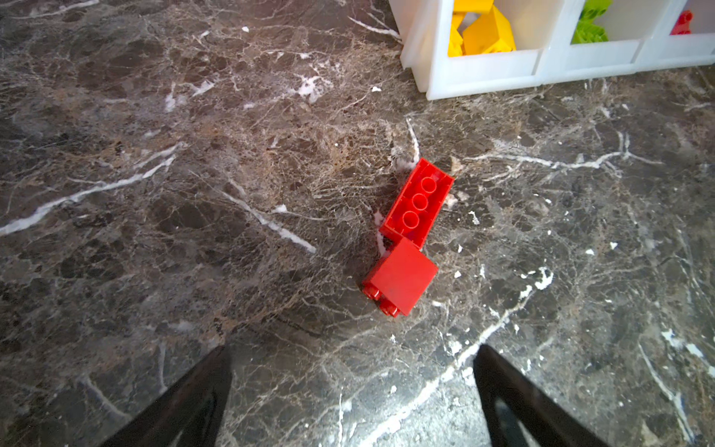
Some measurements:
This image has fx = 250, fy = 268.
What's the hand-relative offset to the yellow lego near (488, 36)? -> 12.7 centimeters to the right / 12.3 centimeters up / 21.4 centimeters forward
